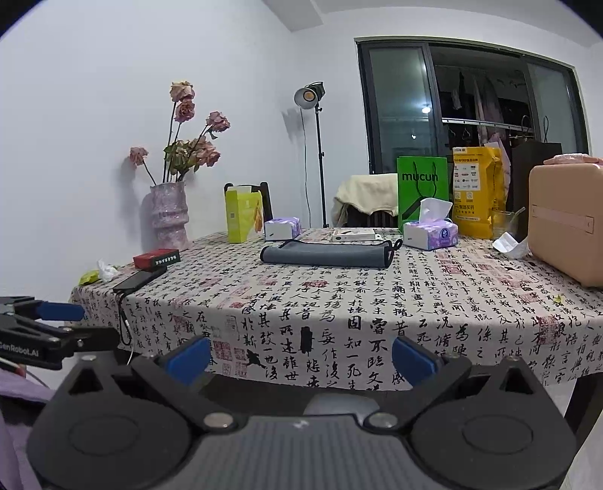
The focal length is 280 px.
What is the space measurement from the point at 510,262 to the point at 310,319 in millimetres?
495

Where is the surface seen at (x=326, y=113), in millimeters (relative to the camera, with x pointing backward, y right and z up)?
(-2090, 204, 1337)

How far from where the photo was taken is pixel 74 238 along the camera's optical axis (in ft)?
1.94

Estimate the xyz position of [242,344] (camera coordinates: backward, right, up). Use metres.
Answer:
(-0.420, -0.094, -0.113)

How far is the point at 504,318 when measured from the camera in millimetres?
298

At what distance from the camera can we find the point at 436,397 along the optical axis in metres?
0.06

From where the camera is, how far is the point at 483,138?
2.56 m

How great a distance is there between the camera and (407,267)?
0.54m

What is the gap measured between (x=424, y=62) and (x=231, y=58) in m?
1.70

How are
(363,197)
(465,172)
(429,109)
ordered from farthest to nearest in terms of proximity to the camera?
(429,109) > (363,197) > (465,172)

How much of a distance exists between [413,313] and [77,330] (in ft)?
1.19

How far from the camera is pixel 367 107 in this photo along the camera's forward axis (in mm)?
2072

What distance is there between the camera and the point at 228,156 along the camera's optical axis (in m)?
1.32

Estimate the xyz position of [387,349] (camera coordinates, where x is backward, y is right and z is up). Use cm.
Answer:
(-35.2, 11.4, -10.3)

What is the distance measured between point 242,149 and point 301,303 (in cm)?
131.5

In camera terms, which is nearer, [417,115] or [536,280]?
[536,280]

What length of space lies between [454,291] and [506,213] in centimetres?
42.1

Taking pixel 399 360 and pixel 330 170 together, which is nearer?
pixel 399 360

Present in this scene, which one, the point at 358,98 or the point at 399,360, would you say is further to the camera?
the point at 358,98

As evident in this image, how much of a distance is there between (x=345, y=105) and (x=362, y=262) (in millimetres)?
2042

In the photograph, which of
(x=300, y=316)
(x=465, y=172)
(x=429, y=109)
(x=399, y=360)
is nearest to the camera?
(x=399, y=360)

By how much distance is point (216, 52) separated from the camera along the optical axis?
1088mm

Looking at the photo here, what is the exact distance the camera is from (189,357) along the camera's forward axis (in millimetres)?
107
